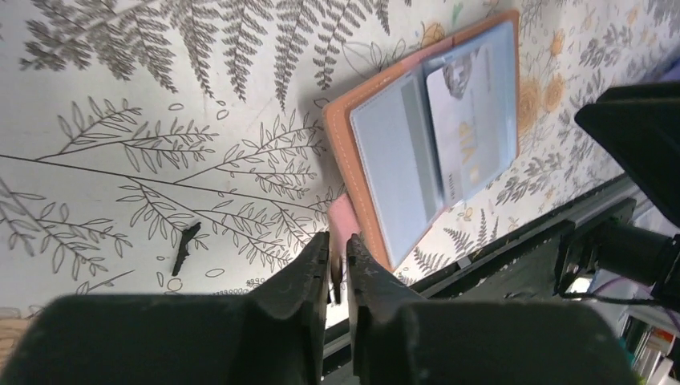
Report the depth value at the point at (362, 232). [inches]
7.0 in

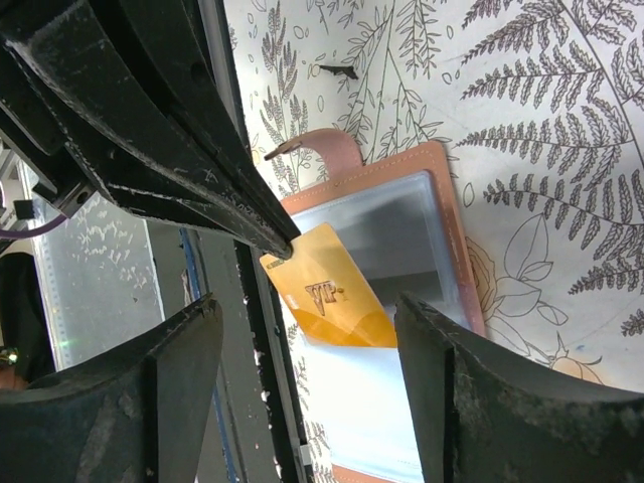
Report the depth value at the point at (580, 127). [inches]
5.6 in

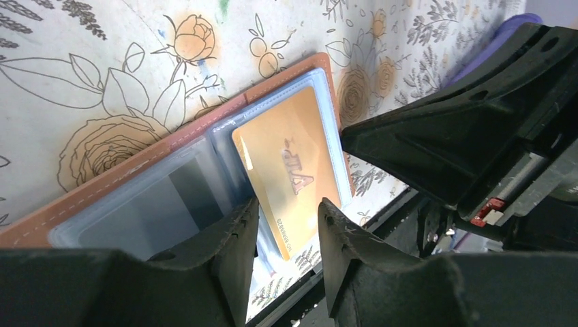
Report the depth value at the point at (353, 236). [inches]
3.6 in

